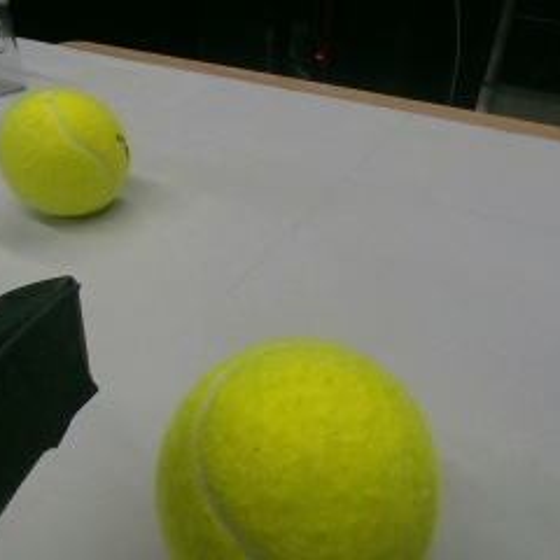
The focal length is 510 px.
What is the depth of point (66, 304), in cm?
8.2
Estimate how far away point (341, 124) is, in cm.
40.8
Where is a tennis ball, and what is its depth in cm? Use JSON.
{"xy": [299, 477], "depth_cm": 9.2}
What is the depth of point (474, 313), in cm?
22.6
